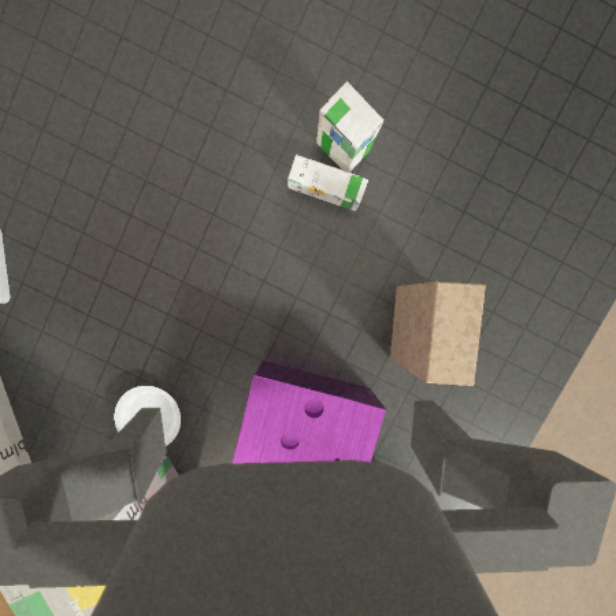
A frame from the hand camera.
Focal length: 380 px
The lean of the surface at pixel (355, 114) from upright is 90 degrees.
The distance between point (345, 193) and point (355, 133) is 0.04m.
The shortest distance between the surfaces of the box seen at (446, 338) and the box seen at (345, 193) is 0.07m.
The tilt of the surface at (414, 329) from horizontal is 90 degrees.
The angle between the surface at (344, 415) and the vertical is 90 degrees.
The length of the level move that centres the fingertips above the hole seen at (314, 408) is 0.04m.
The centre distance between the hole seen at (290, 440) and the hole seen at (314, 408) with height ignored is 0.03m.
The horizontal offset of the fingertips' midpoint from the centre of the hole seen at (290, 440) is 0.06m.
